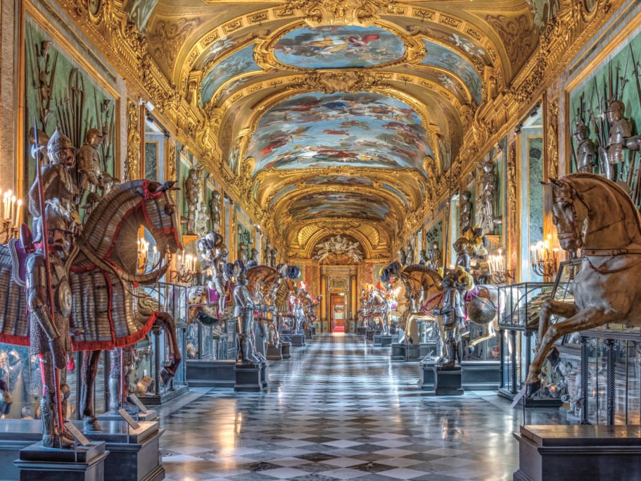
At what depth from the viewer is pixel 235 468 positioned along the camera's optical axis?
708 centimetres

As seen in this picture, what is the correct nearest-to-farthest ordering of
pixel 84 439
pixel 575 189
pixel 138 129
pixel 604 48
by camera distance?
pixel 84 439
pixel 575 189
pixel 604 48
pixel 138 129

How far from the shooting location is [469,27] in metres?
16.3

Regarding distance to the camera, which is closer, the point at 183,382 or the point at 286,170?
the point at 183,382

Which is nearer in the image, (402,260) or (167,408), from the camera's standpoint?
(167,408)

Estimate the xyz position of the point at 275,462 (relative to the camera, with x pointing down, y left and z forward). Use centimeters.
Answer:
(228, 46, 738)

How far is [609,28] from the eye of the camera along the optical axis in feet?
33.2

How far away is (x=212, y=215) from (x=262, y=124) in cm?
552

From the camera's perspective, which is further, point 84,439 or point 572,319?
point 572,319

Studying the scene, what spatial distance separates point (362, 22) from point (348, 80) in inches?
192

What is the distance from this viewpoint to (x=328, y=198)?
153ft

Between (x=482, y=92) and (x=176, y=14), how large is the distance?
8142 mm

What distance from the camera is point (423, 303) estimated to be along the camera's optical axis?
16.2m

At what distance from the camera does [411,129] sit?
88.8 feet

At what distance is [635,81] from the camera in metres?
9.24

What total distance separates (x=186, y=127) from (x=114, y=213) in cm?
1288

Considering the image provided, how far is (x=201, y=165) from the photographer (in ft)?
67.3

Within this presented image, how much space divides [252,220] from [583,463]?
29.2m

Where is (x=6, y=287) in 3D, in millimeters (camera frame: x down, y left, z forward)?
(368, 2450, 5637)

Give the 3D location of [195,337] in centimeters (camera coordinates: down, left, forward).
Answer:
(227, 291, 1680)

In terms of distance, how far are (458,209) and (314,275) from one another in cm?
3389

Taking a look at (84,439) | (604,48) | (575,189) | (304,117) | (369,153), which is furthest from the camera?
(369,153)

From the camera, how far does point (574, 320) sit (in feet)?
21.4
